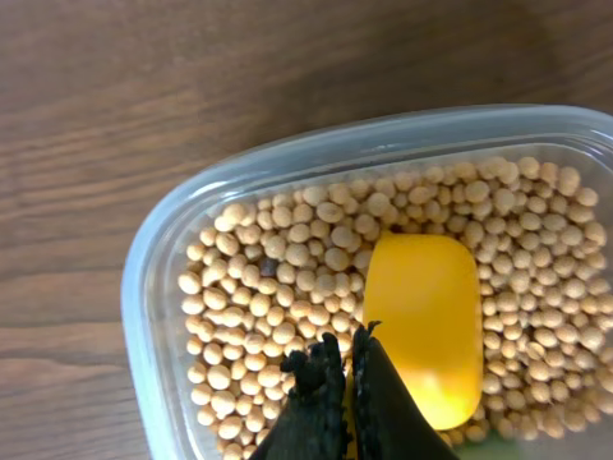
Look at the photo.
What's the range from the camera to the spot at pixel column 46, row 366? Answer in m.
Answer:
~0.207 m
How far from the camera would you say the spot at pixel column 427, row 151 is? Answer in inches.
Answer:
~4.7 in
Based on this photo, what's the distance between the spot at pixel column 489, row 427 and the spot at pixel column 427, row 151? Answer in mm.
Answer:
~93 mm
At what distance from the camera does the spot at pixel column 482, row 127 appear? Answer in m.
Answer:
~0.109 m
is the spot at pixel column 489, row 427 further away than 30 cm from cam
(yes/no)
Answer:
No
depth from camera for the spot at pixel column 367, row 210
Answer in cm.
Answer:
~12.8 cm
